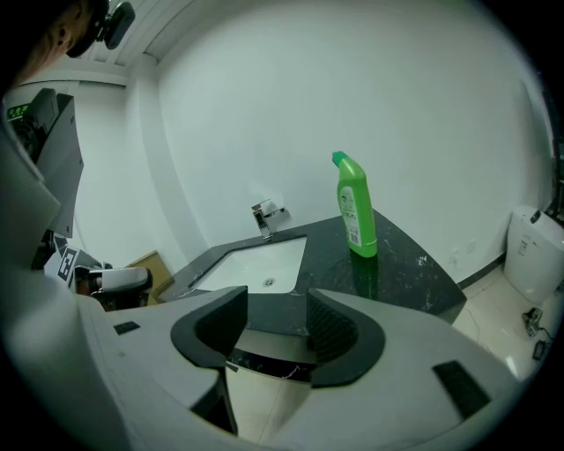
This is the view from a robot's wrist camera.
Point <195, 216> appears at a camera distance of 0.816 meters.
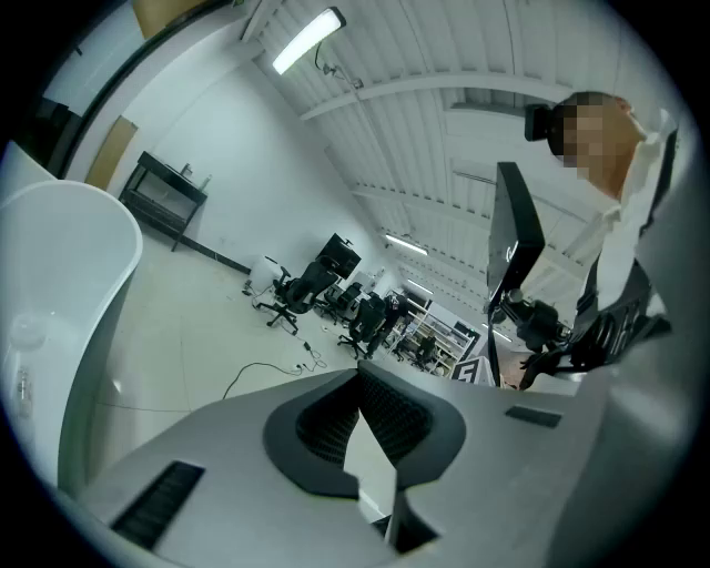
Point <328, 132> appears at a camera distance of 2.264 meters.
